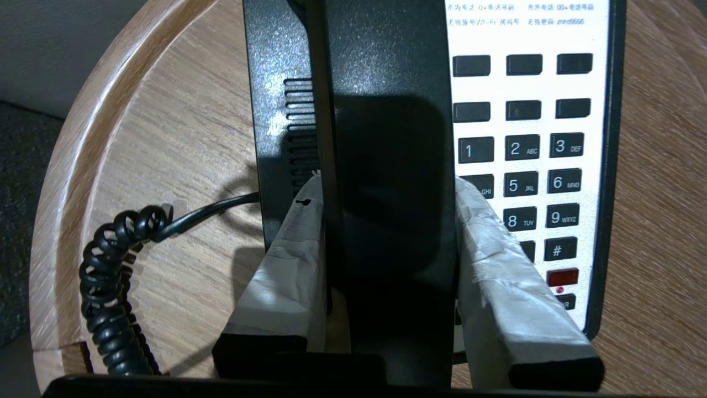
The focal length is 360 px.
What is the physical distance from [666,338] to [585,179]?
0.479 feet

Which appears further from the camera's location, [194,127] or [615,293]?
[615,293]

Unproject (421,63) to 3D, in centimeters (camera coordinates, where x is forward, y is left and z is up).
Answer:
(10.8, -2.0, 4.1)

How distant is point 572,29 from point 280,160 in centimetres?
13.0

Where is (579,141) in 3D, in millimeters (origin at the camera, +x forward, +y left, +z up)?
(154, -95, 25)

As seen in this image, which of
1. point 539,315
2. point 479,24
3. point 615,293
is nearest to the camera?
point 539,315

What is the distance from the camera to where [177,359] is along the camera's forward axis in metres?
0.180

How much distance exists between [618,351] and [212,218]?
249mm

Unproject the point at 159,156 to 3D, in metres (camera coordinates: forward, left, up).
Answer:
(0.169, 0.093, 0.020)

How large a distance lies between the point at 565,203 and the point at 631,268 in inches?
3.92

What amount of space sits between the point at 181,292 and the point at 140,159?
0.220ft

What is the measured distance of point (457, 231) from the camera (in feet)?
0.396

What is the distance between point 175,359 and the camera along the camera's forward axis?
0.180 metres

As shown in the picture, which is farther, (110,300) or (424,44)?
(110,300)

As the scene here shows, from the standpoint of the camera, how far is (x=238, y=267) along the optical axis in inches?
7.03

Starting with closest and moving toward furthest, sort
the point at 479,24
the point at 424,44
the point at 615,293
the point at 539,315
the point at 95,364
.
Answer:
the point at 539,315
the point at 424,44
the point at 479,24
the point at 95,364
the point at 615,293

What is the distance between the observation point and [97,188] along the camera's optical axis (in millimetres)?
167

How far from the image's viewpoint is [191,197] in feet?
0.564

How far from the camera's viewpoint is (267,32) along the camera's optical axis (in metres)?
0.141

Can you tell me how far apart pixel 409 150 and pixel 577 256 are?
10.5 centimetres

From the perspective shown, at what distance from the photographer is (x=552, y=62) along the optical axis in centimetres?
14.5

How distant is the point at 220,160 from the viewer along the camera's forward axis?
0.172 m
